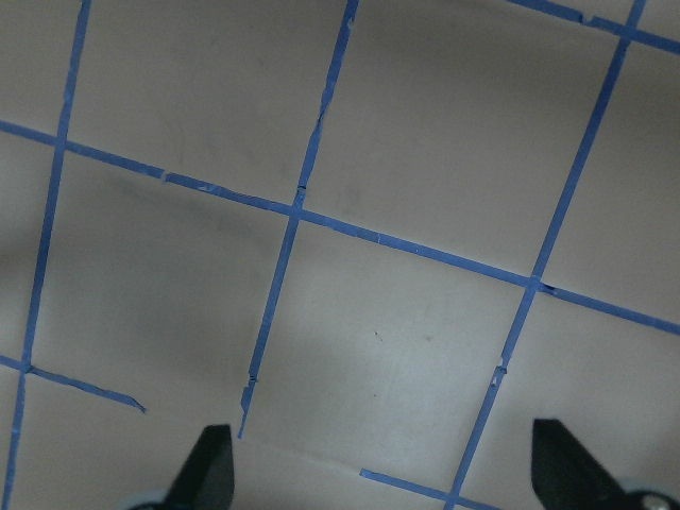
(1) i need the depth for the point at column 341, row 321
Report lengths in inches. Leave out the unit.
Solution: 19.4
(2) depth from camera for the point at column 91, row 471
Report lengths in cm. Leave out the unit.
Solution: 54.1
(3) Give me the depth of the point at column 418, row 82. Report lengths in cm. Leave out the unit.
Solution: 44.8
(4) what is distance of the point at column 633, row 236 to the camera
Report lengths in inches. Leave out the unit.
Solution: 18.2
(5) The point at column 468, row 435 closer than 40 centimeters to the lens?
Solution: No
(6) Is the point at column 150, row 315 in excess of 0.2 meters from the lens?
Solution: Yes
